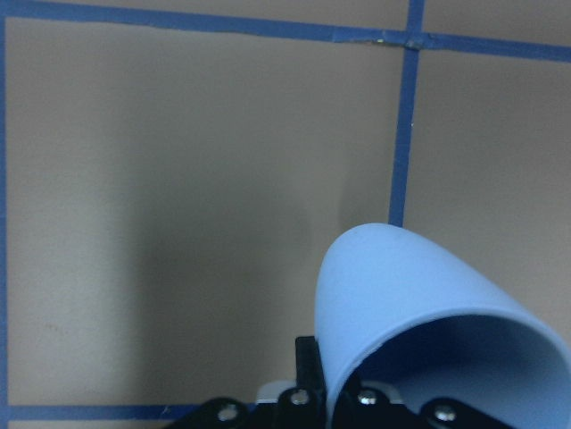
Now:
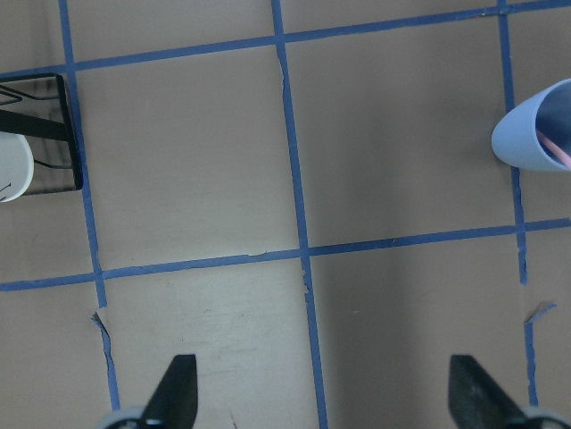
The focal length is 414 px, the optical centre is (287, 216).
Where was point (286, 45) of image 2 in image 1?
[5, 20]
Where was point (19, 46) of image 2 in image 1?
out of view
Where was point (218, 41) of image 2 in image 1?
out of view
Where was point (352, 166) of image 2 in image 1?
[109, 271]
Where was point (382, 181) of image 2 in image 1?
[161, 305]
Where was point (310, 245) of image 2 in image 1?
[9, 402]
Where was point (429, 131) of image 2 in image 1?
[257, 229]
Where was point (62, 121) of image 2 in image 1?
out of view
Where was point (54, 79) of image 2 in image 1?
out of view
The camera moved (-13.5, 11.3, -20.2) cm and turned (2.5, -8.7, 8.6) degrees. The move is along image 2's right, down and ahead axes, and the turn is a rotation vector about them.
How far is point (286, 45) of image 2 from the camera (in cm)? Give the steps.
Same point in image 1: (5, 20)
Lens distortion: small
Corrected for the turn = (5, 20) rotated by (-2.5, 8.7, -8.6) degrees = (71, 93)
Parallax in x = 71 - 286 = -215 px
Pixels from centre = 71 - 287 = -216 px
Depth = (focal length * move right - pixels from centre * move ahead) / parallax = (414 * (-13.5) - (-216) * (-20.2)) / (-215) = (-5589 - 4363.2) / (-215) = -9952.2 / (-215) = 46.3 cm
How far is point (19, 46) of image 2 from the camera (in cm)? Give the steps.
Same point in image 1: out of view, so can't triangulate
Depth ≈ 47.0 cm
